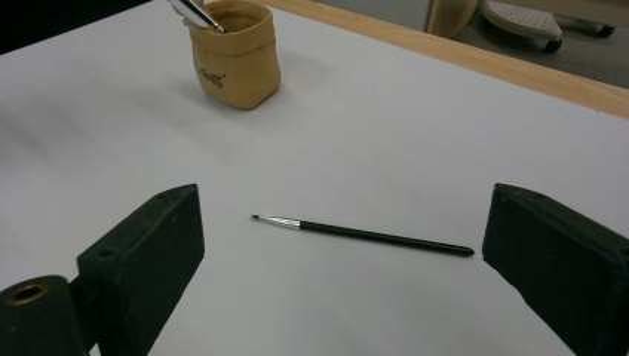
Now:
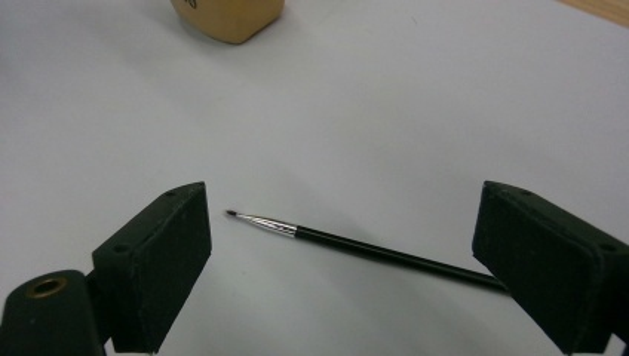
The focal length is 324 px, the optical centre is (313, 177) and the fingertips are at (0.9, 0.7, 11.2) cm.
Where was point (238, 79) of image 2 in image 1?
[251, 132]
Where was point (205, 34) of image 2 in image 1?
[225, 104]
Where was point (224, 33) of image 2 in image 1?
[239, 102]
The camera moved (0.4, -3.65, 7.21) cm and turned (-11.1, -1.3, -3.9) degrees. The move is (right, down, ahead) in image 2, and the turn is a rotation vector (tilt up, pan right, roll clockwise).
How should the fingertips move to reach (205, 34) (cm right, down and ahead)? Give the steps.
Same point in image 1: (225, 104)
Lens distortion: small
Corrected for the turn = (225, 104) rotated by (11.1, 1.3, 3.9) degrees = (235, 29)
Disparity in x = 235 - 205 = 30 px
Pixels from centre = 235 - 313 = -78 px
Depth = (focal length * move right - pixels from centre * move ahead) / disparity = (324 * 0.4 - (-78) * 7.21) / 30 = (129.6 - (-562.38)) / 30 = 691.98 / 30 = 23.1 cm
Right of the camera = (x - centre x) * depth / focal length = (205 - 313) * 23.1 / 324 = -7.7 cm
Down from the camera = (y - centre y) * depth / focal length = (34 - 177) * 23.1 / 324 = -10.2 cm
Offset = (right, down, depth) - fingertips = (-7.7, -10.2, 23.1) - (0.9, 0.7, 11.2) = (-8.6, -10.9, 11.9) cm
Is that point where the fingertips would close? no
